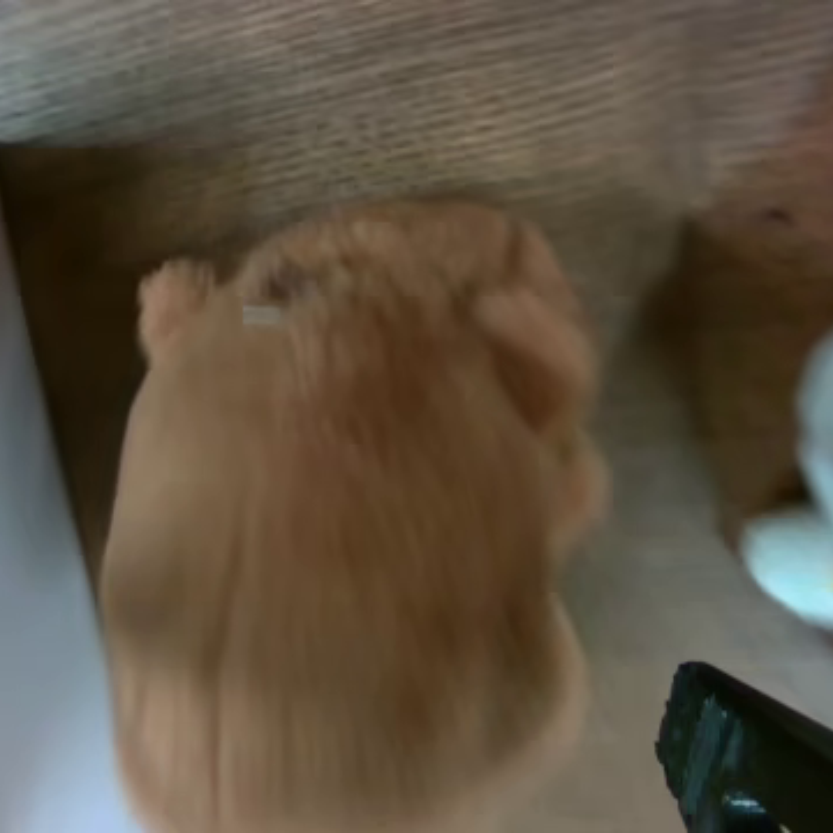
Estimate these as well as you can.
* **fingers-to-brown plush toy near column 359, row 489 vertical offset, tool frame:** Up 18 millimeters.
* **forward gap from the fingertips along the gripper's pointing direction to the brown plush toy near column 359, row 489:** 19 millimeters.
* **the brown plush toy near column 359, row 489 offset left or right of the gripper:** Right 7 millimeters.
